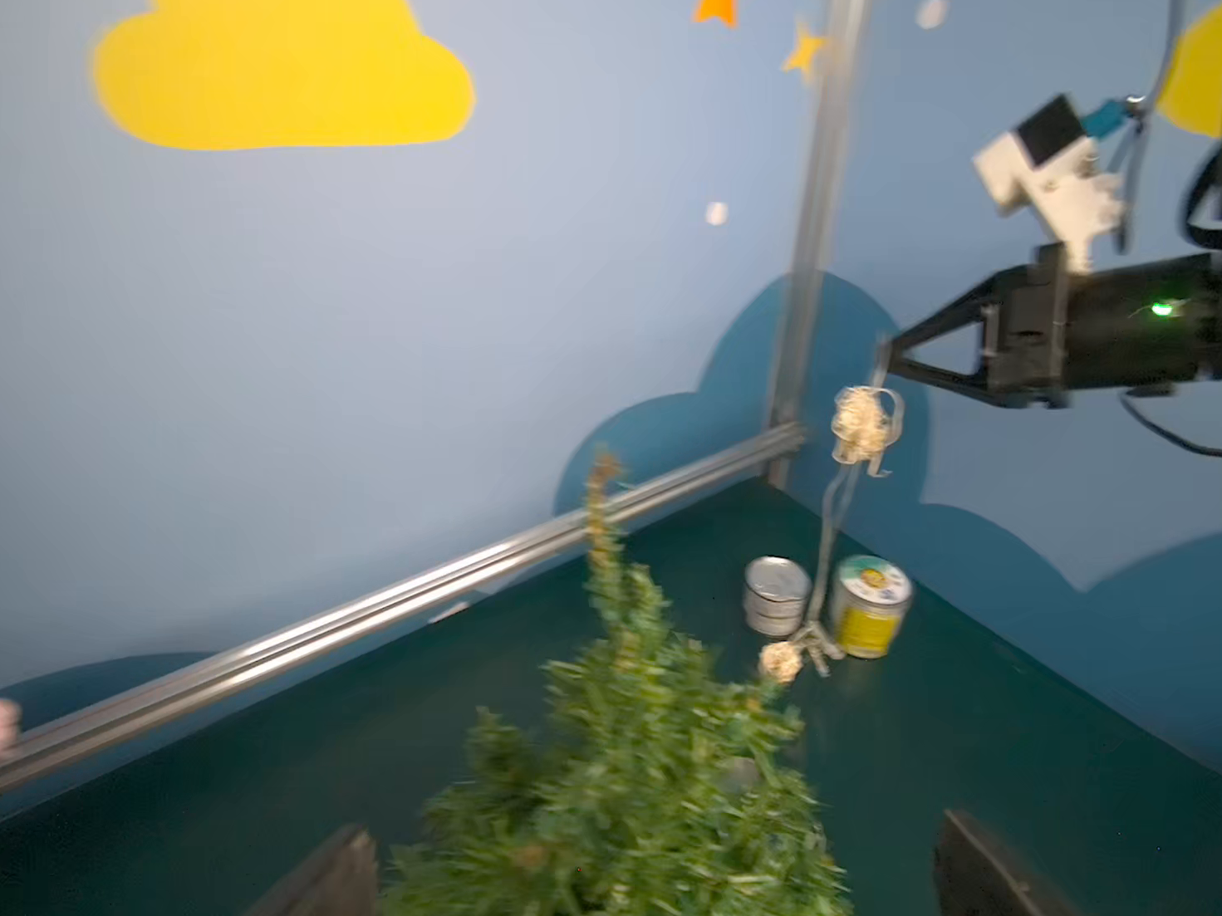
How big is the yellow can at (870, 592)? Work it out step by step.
Real span: about 11.2 cm
Edge pixels: (850, 654), (882, 559)
Span in the image = sqrt((882 - 850)^2 + (654 - 559)^2) = 100 px
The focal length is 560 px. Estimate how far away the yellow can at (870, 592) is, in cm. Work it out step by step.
Depth = focal length * real span / span in the image = 560 * 11.2 / 100 = 62.7 cm
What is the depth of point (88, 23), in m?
0.340
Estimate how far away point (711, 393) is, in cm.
84.7
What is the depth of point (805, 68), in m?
0.664
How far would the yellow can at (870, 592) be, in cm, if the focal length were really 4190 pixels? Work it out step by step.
Depth = focal length * real span / span in the image = 4190 * 11.2 / 100 = 469.3 cm
